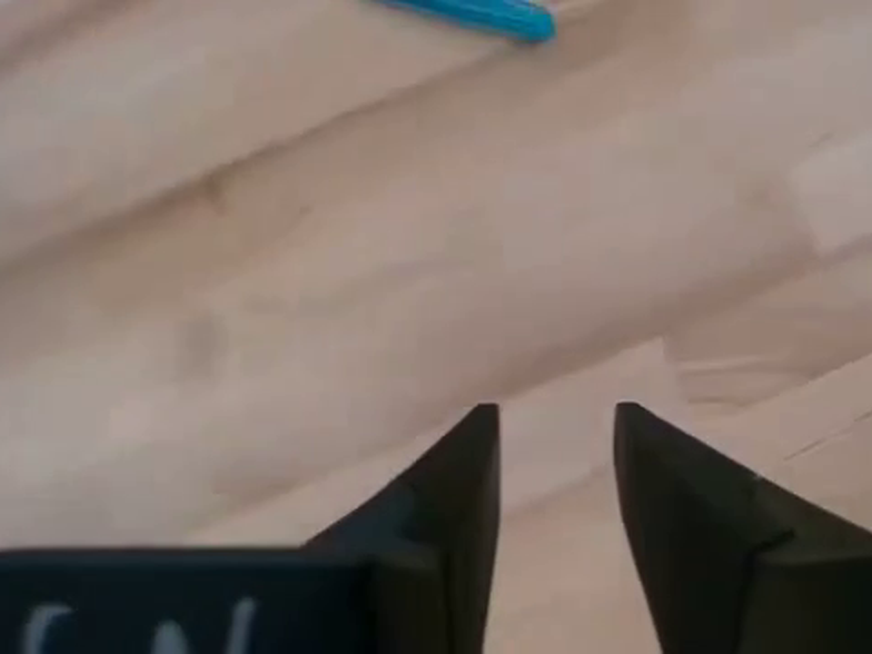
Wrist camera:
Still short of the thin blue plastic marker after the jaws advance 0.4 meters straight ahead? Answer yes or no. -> no
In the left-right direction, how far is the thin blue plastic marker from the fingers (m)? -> For the thin blue plastic marker: 0.005 meters left.
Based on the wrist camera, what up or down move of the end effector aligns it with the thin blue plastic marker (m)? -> The thin blue plastic marker is 0.091 meters up.
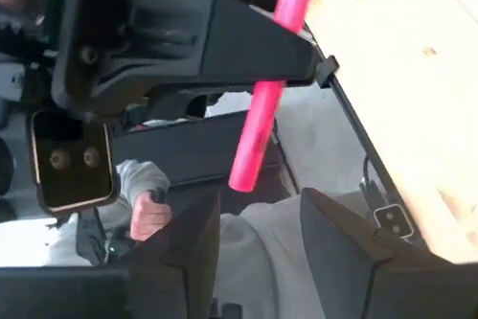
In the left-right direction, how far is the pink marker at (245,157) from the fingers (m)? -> For the pink marker at (245,157): 0.006 meters left.
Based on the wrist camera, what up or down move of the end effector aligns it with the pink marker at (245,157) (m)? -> The pink marker at (245,157) is 0.015 meters up.
